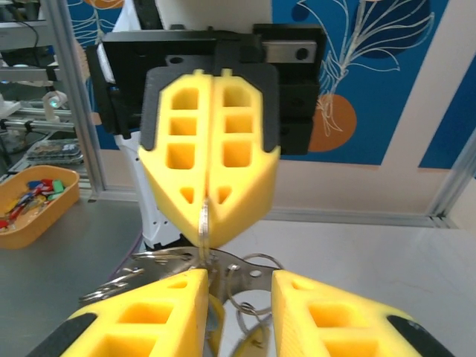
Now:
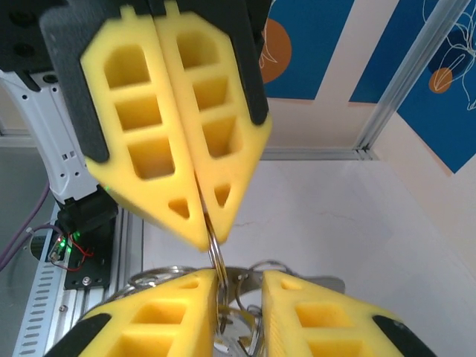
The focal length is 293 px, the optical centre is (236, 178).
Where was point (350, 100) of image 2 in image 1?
[420, 166]
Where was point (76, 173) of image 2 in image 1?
[165, 222]
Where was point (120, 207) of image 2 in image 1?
hidden
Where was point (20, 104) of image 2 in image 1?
[133, 165]
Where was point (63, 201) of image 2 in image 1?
[152, 246]
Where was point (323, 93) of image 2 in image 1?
[390, 159]
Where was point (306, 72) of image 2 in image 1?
[371, 140]
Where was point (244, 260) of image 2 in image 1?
hidden
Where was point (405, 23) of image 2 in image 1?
[475, 92]
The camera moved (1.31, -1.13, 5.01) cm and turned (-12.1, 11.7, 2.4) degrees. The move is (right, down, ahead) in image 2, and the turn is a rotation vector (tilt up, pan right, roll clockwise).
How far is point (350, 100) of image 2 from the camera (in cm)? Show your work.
Same point in image 1: (420, 166)
Lens distortion: small
Corrected for the turn = (420, 166) rotated by (12.1, -11.7, -2.4) degrees = (348, 101)
Parallax in x = 348 - 350 = -2 px, too small to triangulate
Depth by eye: about 83.1 cm
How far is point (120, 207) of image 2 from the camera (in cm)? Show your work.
Same point in image 1: hidden, so can't triangulate
Depth by eye: about 60.9 cm
